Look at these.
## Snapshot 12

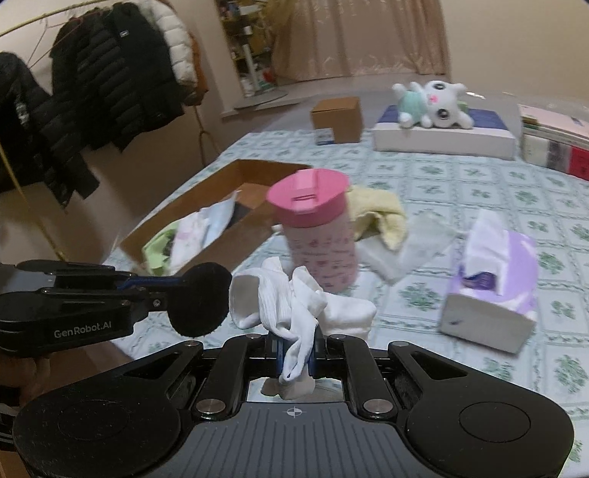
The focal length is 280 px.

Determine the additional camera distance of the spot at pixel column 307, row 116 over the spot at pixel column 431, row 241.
It's 0.667 m deeper.

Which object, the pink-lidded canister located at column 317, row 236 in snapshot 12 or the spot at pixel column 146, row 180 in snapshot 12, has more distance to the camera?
The spot at pixel column 146, row 180 in snapshot 12 is more distant.

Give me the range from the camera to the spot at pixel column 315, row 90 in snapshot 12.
Roughly 1.670 m.

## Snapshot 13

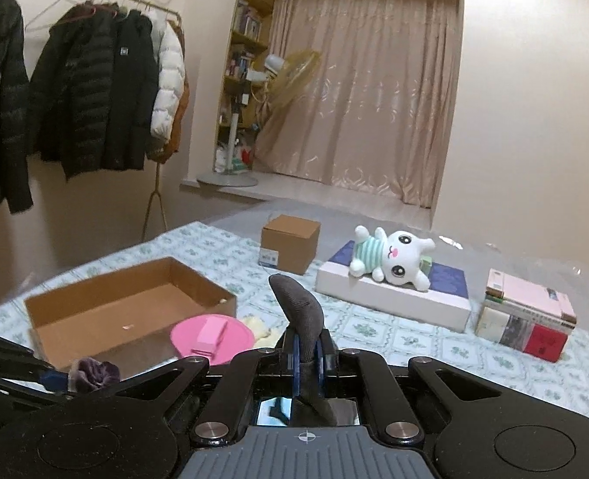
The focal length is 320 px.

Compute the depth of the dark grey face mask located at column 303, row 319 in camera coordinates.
0.104 m or so.

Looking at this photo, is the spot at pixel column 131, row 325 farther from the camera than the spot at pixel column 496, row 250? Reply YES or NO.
NO

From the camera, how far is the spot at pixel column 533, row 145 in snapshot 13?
The spot at pixel column 533, row 145 in snapshot 13 sits about 1.146 m away.

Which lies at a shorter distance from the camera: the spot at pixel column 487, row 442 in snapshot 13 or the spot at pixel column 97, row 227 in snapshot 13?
the spot at pixel column 487, row 442 in snapshot 13

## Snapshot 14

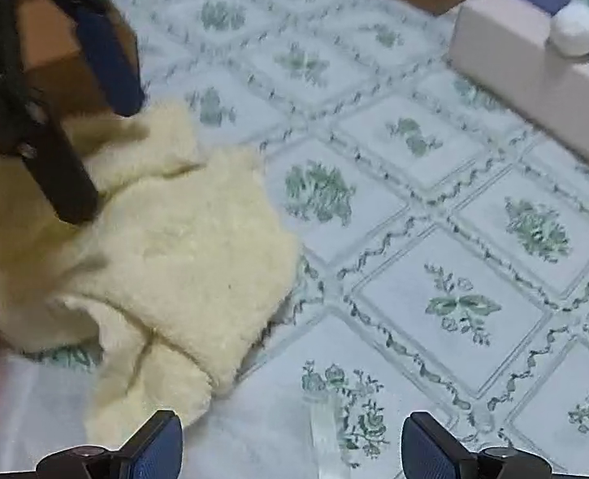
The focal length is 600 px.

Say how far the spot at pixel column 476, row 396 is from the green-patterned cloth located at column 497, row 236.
Best guess: 0.105 m.

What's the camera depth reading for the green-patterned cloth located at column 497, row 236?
Close to 0.334 m.

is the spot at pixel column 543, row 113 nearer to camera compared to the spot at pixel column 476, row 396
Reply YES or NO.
NO

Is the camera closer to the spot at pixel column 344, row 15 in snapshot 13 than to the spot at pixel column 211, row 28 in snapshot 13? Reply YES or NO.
NO

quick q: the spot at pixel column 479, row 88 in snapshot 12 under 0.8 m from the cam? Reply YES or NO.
NO

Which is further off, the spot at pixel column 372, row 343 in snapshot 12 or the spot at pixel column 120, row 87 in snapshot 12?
It's the spot at pixel column 120, row 87 in snapshot 12.

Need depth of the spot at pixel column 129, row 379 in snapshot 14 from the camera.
Looks like 0.233 m.

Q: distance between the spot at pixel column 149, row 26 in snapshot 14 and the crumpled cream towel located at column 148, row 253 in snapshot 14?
Roughly 0.267 m.

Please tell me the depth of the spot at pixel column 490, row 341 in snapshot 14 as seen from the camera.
The spot at pixel column 490, row 341 in snapshot 14 sits about 0.286 m away.

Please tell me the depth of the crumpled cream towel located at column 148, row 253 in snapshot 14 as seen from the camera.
Close to 0.252 m.

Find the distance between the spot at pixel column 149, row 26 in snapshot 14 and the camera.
Estimated at 0.448 m.

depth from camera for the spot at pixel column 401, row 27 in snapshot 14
It's roughly 0.484 m from the lens.

